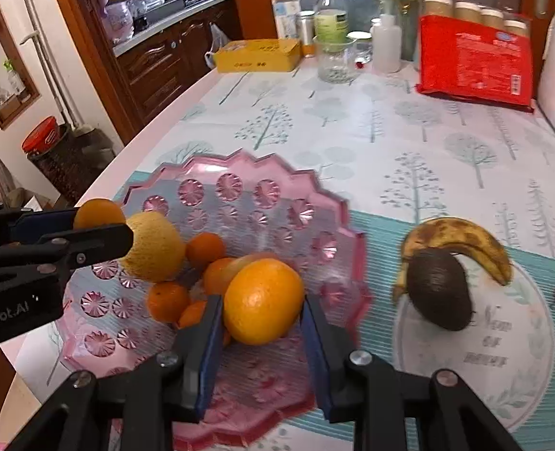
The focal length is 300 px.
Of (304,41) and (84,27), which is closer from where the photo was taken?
(304,41)

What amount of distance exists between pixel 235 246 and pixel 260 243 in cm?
2.9

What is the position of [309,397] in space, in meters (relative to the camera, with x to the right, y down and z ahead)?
(0.021, 0.103, 0.154)

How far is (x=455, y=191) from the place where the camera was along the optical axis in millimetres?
326

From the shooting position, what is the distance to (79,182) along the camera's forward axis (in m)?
1.16

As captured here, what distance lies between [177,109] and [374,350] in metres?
0.53

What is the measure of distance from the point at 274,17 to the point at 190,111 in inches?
14.86

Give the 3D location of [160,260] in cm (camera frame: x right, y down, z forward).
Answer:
(-9.9, 2.9, 23.3)

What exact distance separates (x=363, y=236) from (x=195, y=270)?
0.548ft

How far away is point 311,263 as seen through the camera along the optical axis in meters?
0.25

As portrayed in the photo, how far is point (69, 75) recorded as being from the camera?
0.97 m

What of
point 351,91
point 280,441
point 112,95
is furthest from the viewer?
point 112,95

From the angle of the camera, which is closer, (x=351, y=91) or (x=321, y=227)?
(x=321, y=227)

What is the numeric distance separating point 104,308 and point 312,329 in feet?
0.77

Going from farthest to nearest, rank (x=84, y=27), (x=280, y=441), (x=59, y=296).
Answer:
(x=84, y=27), (x=280, y=441), (x=59, y=296)

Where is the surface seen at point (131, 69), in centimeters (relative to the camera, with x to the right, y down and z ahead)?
(-68.9, -75.1, 113.4)

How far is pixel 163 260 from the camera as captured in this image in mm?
235

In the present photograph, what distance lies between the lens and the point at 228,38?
1.76 m

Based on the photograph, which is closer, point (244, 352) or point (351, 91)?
point (244, 352)

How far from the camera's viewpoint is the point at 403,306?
0.823ft

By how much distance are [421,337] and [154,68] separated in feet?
5.21

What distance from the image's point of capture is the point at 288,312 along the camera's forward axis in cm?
10.5

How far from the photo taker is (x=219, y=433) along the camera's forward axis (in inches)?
5.72
